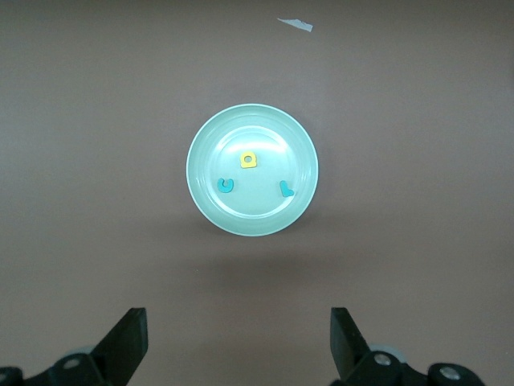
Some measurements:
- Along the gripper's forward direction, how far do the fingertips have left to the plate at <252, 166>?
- It's 328 millimetres.
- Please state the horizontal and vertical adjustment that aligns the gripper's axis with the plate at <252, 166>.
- Go 1 millimetre to the left and 80 millimetres up.
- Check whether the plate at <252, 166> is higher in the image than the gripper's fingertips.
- Yes.
